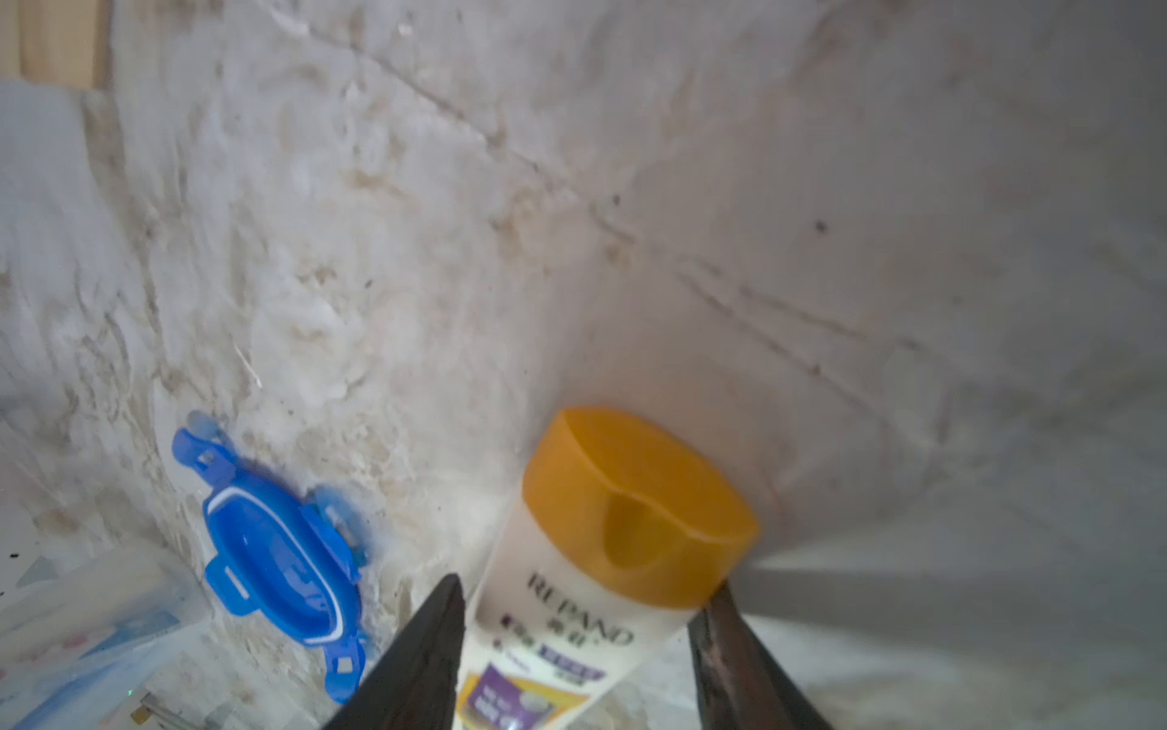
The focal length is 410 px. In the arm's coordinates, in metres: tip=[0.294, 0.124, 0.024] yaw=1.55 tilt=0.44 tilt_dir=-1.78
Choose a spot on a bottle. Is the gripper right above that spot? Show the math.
Bottle: at (629, 530)
Spot straight below the gripper: (577, 595)
Gap right in the picture ≈ 0.013 m
Gap up in the picture ≈ 0.032 m
Picture right, in the arm's axes = (cos(yaw), sin(yaw)) = (cos(1.55), sin(1.55)) = (0.021, 1.000)
Picture up, in the arm's axes = (-sin(yaw), cos(yaw)) = (-1.000, 0.021)
Move = gap right × picture right + gap up × picture up = 0.013 × (0.021, 1.000) + 0.032 × (-1.000, 0.021) = (-0.032, 0.014) m
Target = tip + move = (0.294, 0.124) + (-0.032, 0.014) = (0.262, 0.138) m
Length of the move = √((-0.032)² + 0.014²) = 0.035 m
Lined up (within 0.02 m)? 0.035 ≥ 0.02, so no
